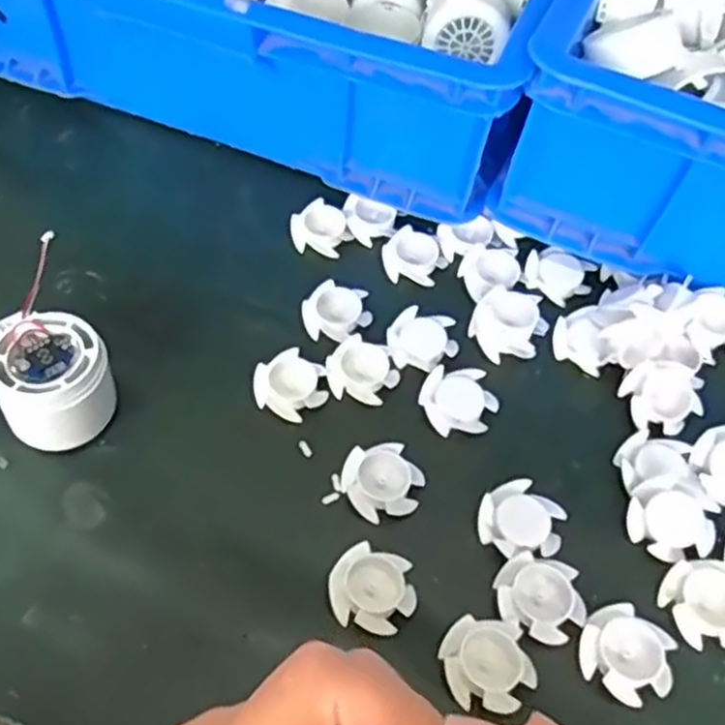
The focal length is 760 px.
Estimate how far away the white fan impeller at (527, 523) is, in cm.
38.7
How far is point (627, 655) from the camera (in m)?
0.34
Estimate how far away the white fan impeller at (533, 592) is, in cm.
36.2
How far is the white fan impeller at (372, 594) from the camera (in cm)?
36.4
